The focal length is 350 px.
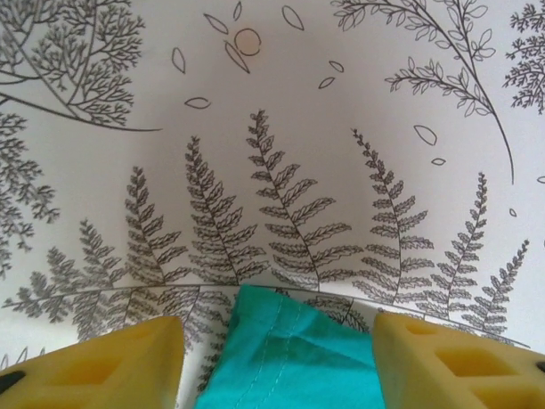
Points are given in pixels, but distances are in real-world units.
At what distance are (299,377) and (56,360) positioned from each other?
2.61 inches

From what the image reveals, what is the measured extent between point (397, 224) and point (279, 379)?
0.194ft

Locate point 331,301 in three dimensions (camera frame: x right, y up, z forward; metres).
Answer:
(0.018, -0.030, 0.108)

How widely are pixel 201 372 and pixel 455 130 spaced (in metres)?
0.107

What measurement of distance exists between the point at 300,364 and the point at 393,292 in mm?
36

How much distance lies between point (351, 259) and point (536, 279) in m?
0.065

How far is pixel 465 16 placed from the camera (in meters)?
0.101

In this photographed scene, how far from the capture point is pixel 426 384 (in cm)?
6.5

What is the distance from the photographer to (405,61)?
10.1cm

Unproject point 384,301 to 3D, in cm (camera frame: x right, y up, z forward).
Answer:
(3.5, -3.1, 11.0)

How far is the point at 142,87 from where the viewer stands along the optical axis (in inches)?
3.70

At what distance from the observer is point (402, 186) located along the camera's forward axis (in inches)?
4.15

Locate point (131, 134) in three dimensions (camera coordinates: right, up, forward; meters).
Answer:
(-0.039, 0.019, 0.095)

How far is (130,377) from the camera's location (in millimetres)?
64

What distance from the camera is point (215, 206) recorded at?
0.329 feet

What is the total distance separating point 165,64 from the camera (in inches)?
3.70

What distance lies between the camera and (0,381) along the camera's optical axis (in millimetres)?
62
